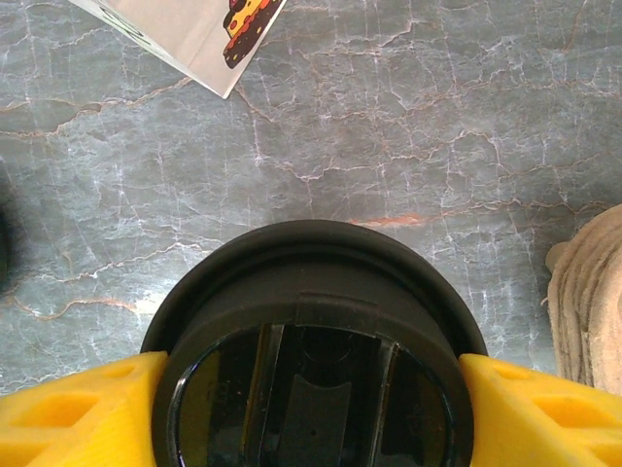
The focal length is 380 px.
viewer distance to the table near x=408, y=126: 19.0 cm
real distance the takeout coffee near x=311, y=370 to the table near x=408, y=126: 14.2 cm
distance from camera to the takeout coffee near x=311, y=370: 8.4 cm
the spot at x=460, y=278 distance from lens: 19.9 cm
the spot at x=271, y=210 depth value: 19.6 cm
